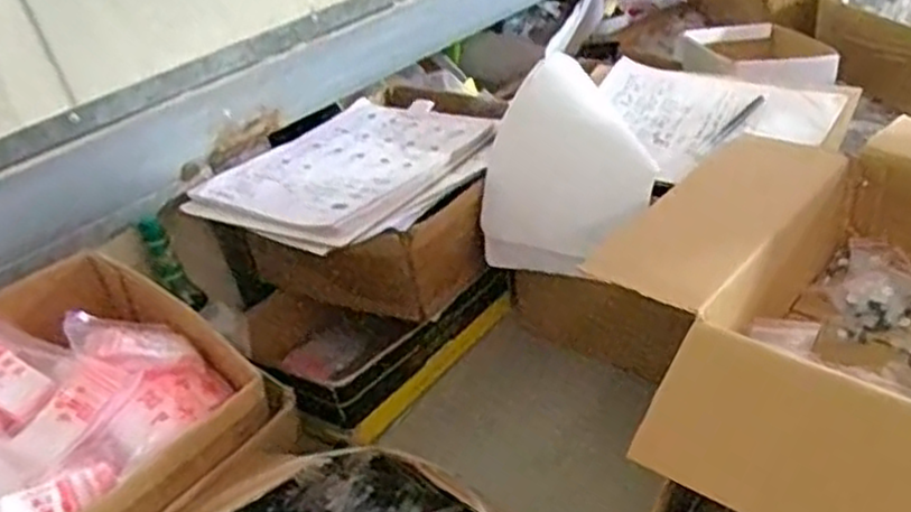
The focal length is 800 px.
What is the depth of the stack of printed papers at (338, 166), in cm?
92.0
